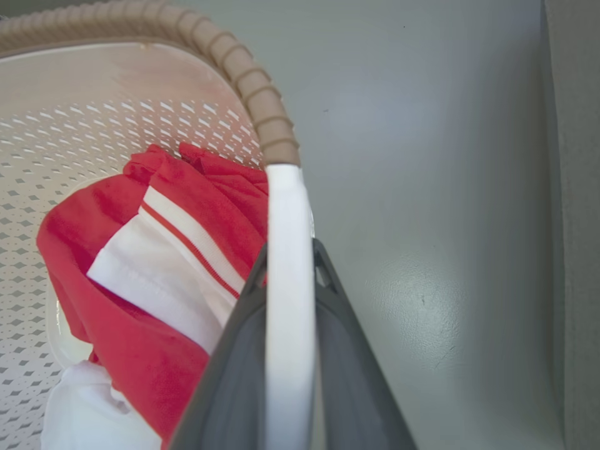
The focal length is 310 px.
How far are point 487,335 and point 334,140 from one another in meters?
0.29

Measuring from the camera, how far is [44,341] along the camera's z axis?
0.23 meters

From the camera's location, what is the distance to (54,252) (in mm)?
162

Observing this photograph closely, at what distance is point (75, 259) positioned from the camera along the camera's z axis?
0.542 feet

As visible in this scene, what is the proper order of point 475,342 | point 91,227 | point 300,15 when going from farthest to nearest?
point 300,15 > point 475,342 > point 91,227

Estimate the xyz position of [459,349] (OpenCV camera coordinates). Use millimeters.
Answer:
(172, 133, 339)

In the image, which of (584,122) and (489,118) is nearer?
(584,122)

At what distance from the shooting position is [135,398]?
0.14 meters

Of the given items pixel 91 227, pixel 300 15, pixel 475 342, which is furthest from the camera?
pixel 300 15

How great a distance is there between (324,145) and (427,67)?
16.9 centimetres

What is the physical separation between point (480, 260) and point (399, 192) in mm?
117

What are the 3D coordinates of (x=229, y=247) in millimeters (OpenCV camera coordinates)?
(-38, 12, 167)

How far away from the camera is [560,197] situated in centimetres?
24.8

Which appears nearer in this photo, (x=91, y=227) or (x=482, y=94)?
(x=91, y=227)

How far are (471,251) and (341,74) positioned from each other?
11.34 inches

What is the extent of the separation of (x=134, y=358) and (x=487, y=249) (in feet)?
1.19

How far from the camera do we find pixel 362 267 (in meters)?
0.38

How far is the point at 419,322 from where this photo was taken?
354 mm

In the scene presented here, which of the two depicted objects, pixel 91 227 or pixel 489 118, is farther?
pixel 489 118

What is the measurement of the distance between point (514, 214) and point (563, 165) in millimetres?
121

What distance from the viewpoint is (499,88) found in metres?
0.39

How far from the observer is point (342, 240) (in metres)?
0.39

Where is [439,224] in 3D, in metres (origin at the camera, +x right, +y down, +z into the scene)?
(0.164, -0.001, 0.372)
